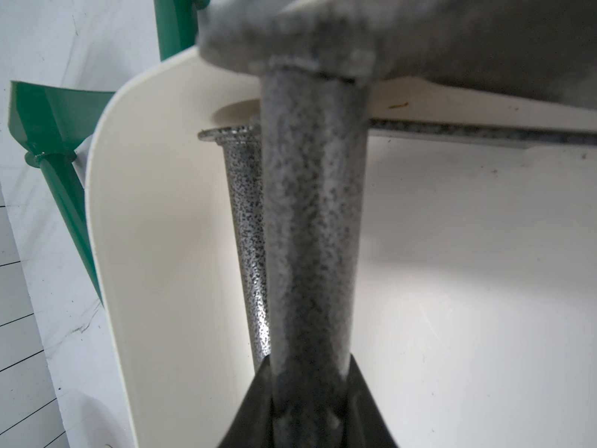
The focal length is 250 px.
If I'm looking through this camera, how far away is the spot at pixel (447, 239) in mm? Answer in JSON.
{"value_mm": 112}
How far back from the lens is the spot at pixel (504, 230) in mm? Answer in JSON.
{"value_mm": 102}
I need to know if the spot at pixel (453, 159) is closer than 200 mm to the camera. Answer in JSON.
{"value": true}
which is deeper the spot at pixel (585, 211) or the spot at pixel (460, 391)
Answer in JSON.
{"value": "spot at pixel (460, 391)"}
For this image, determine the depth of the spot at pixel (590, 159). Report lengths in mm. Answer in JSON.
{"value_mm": 86}
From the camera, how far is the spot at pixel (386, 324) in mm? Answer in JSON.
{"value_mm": 132}
